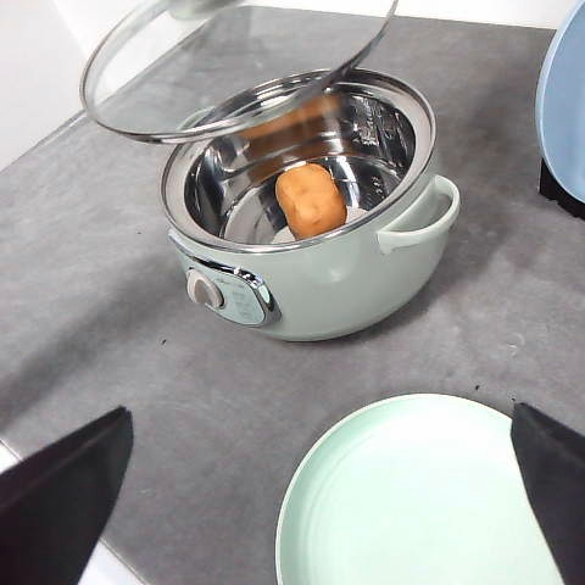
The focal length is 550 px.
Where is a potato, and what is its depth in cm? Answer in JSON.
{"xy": [310, 201], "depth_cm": 47.8}
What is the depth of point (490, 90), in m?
0.679
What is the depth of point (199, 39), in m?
0.969
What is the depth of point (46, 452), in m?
0.099
